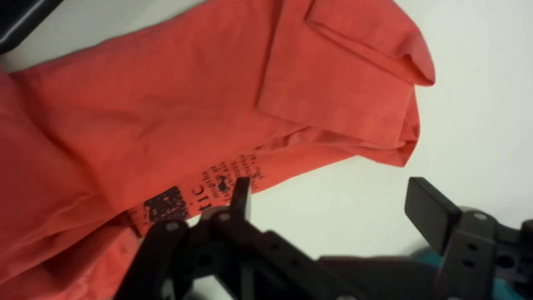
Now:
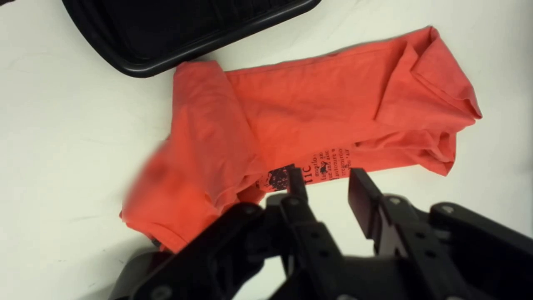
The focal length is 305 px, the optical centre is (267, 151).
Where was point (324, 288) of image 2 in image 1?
on the gripper
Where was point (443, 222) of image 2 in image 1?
on the gripper
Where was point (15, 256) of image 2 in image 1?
out of view
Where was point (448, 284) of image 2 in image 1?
on the gripper
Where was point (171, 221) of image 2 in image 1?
hidden
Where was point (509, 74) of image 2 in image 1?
out of view
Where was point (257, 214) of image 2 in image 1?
on the gripper
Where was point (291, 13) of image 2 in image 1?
out of view
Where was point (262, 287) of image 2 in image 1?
out of view
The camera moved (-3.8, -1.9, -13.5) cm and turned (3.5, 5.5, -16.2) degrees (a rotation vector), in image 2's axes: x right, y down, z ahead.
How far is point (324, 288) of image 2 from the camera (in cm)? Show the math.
Same point in image 1: it moves with the camera, so can't triangulate
Depth ~ 7.3 cm
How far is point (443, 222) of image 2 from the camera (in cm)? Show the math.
Same point in image 1: it moves with the camera, so can't triangulate
Depth ~ 11.6 cm
